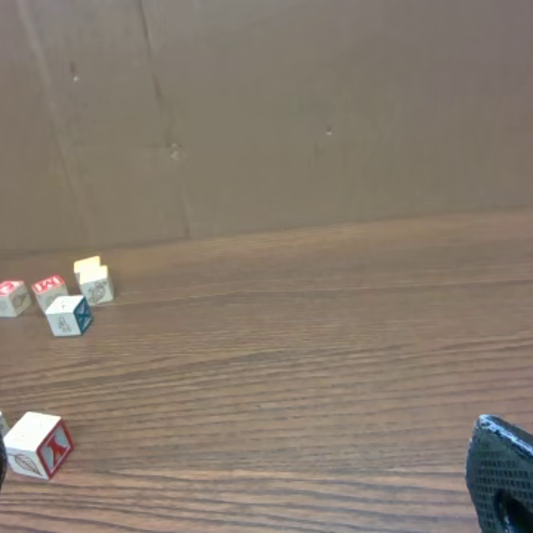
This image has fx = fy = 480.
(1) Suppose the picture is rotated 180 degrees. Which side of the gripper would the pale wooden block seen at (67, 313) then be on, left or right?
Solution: Right
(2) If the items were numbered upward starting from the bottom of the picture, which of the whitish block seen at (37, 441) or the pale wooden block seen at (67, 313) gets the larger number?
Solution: The pale wooden block
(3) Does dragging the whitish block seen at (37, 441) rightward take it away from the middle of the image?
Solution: No
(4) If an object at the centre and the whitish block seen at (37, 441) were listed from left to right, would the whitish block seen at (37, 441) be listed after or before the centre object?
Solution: Before
